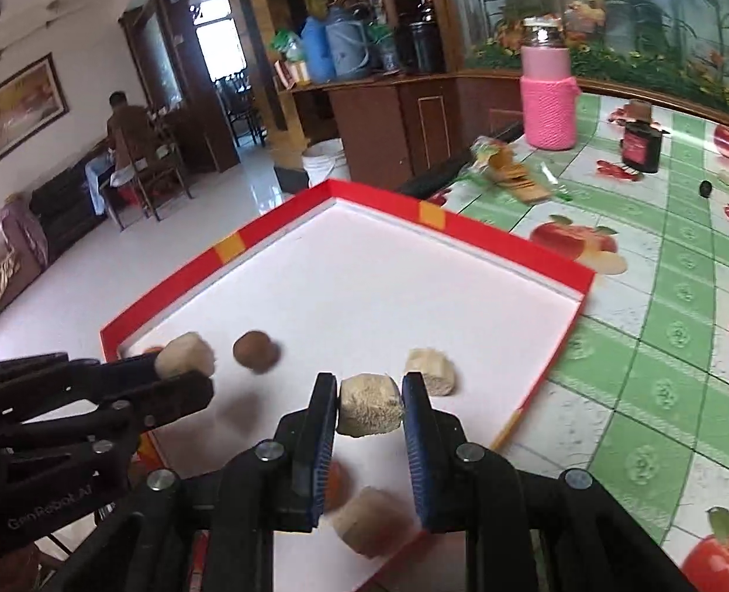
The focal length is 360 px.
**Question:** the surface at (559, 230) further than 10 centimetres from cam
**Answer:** Yep

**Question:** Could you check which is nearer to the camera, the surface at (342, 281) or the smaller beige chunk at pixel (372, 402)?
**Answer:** The smaller beige chunk at pixel (372, 402)

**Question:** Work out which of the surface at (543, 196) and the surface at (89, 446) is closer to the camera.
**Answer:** The surface at (89, 446)

